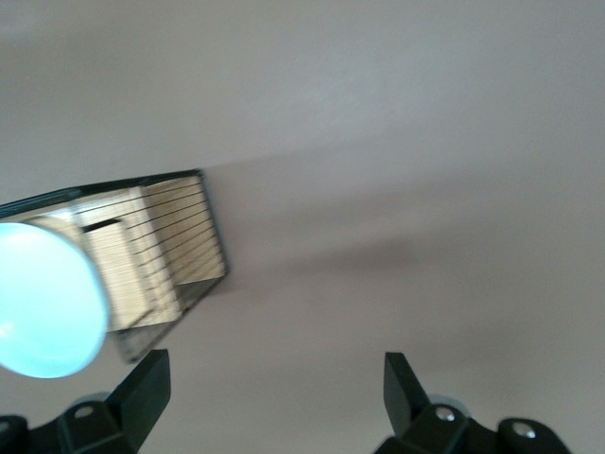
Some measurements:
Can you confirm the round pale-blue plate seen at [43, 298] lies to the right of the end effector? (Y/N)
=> N.
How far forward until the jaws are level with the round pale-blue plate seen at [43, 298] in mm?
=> 249
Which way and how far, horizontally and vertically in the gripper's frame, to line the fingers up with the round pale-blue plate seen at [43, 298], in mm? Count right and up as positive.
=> -286, -49
